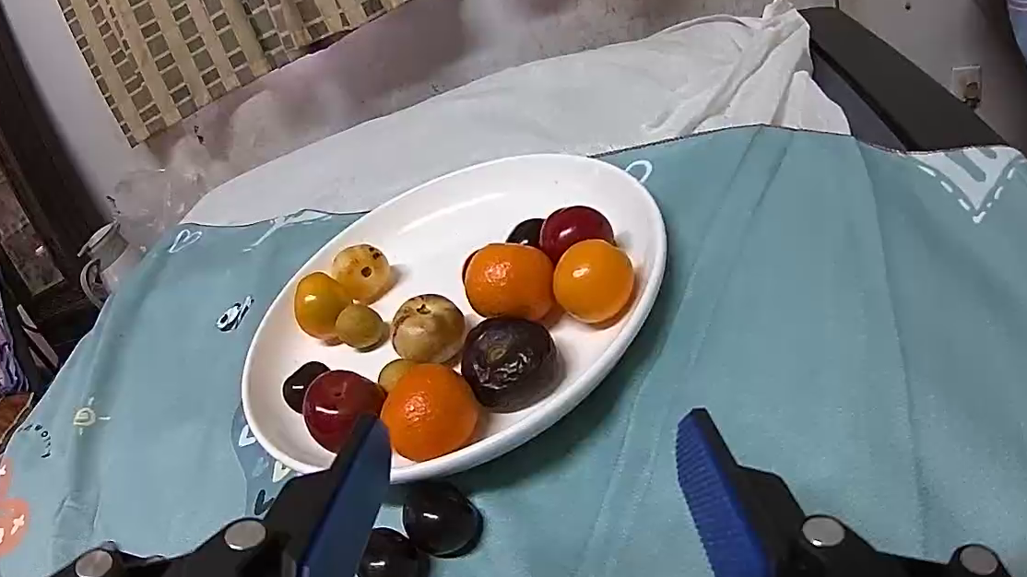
Before the grasp: does the large dark fruit at (x=511, y=364) fit within a 10 cm grip aperture?
A) Yes
B) No
A) Yes

Depth check: which is nearer the camera, the white sheet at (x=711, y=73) or the small dark plum at (x=394, y=568)?
A) the small dark plum
B) the white sheet
A) the small dark plum

Nearer to camera: the large dark fruit at (x=511, y=364), or the white oval plate?
A) the white oval plate
B) the large dark fruit
B) the large dark fruit

